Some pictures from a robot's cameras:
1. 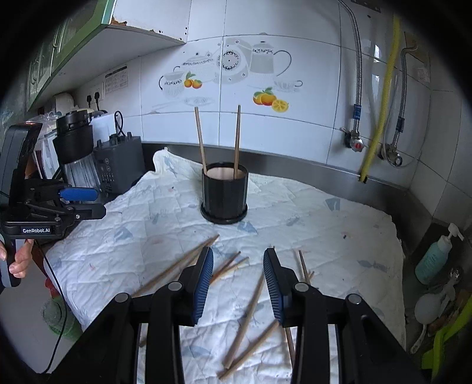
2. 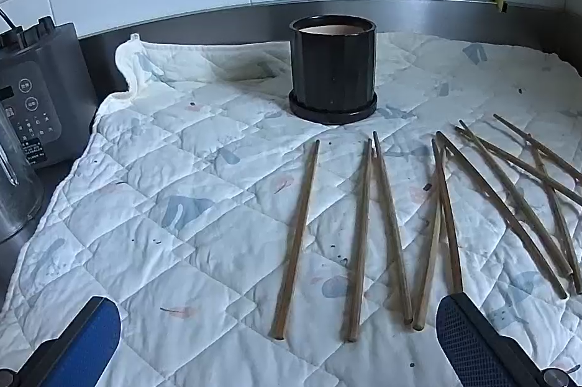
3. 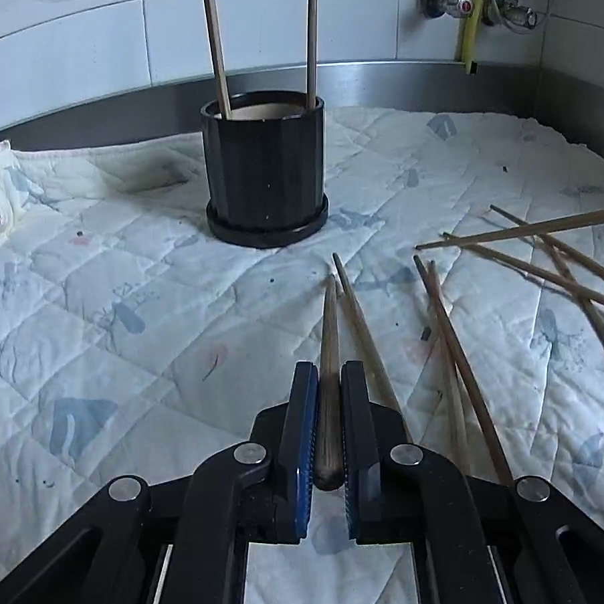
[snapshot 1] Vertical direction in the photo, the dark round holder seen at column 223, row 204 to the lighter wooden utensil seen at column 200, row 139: up.
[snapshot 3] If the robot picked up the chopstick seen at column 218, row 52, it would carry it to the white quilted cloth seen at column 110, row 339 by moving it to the left in the frame.
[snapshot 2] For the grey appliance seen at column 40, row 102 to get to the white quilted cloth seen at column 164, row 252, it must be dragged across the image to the right.
